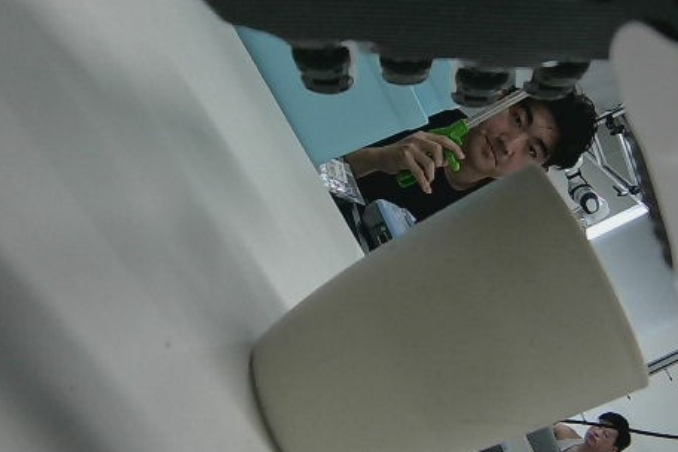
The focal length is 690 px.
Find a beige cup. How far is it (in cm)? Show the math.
Location: (479, 329)
Edges: (265, 420), (602, 269)
Apparent size = √((602 − 265)² + (420 − 269)²) = 369 px
Physical size ≈ 10.6 cm
Distance from the camera = focal length × physical size / apparent size = 690 × 10.6 / 369 = 19.8 cm
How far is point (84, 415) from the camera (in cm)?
12.7
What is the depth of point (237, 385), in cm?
19.7
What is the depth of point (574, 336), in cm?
17.9
